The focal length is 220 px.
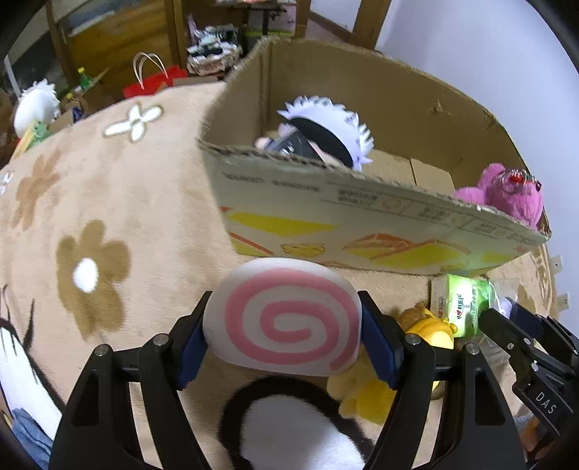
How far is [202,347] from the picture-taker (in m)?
0.084

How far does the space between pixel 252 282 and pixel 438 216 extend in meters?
0.087

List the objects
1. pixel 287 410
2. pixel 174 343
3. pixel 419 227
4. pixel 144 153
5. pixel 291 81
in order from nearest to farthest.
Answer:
pixel 174 343 → pixel 419 227 → pixel 287 410 → pixel 291 81 → pixel 144 153

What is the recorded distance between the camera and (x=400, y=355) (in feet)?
0.213

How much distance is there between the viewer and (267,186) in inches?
3.25

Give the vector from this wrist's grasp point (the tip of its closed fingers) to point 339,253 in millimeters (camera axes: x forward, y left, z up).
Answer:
(9, -34, 24)

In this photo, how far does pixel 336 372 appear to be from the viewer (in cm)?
8.7

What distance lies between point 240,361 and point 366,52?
222 millimetres

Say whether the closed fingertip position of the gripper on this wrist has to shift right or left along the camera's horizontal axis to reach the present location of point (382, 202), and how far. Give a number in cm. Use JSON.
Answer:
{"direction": "right", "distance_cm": 3.8}

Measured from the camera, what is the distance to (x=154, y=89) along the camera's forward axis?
50.9 centimetres

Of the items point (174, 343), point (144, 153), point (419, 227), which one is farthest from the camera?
point (144, 153)

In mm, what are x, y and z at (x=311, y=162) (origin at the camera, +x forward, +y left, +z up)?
(69, -8, 24)

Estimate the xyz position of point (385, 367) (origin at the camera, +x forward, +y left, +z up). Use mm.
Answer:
(66, -37, -49)

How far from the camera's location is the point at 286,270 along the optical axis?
94 mm

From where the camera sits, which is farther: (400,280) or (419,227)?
(400,280)

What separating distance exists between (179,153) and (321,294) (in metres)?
0.201

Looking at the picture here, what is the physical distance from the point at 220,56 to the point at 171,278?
3.575 feet

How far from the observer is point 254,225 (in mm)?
117

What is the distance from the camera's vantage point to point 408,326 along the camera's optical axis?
113mm

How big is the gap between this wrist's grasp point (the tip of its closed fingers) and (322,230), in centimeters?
4.5

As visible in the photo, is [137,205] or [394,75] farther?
[137,205]

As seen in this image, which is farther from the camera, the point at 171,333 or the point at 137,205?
the point at 137,205

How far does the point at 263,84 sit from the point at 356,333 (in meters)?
0.183

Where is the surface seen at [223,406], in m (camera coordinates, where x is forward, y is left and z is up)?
(0.120, 0.045, -0.122)

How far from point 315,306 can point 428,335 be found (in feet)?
0.255

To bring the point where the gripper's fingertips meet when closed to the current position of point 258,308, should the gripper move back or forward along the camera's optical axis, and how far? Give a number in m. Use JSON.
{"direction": "back", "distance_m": 0.043}

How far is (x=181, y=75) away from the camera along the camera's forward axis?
1.818 feet
